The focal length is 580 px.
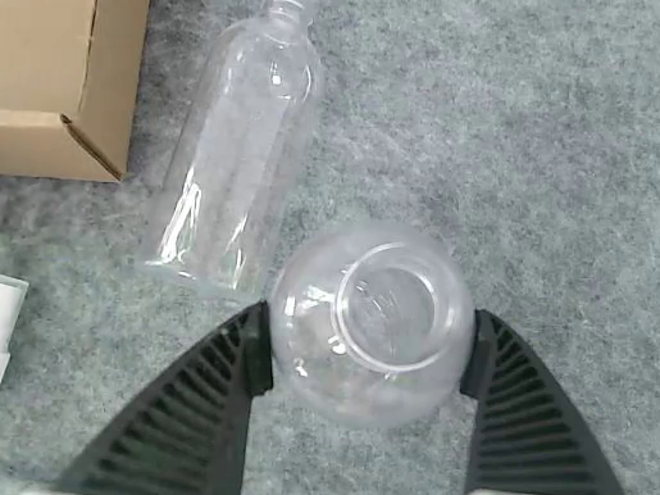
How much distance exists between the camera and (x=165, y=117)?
0.229 meters

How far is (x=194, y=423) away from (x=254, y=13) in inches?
7.43

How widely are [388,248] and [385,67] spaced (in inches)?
5.08

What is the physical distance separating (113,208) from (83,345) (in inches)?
2.02

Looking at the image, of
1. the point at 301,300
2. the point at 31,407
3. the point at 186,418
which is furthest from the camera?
the point at 31,407

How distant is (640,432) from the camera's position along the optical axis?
0.678 ft

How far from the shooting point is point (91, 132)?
18.2 cm

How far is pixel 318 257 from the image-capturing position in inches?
5.16

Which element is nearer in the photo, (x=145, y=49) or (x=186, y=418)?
(x=186, y=418)

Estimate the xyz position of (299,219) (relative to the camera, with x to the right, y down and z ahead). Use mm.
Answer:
(-12, -10, 219)

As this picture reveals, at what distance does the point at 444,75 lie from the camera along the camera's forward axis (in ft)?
0.763

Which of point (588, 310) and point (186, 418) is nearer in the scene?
point (186, 418)

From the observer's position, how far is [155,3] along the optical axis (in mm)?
238

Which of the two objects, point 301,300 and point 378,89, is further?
point 378,89

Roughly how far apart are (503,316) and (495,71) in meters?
0.099

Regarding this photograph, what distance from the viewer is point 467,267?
218 millimetres

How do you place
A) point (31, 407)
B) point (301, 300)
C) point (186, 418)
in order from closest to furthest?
point (186, 418) < point (301, 300) < point (31, 407)

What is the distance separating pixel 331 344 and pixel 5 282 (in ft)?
0.463

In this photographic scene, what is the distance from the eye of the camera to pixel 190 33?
23.6cm

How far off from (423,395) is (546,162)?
138 mm

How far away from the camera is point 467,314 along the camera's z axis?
12.7 centimetres

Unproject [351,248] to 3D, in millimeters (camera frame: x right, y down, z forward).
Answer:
(5, 0, 129)

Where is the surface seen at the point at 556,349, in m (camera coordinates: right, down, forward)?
(0.084, 0.038, 0.212)
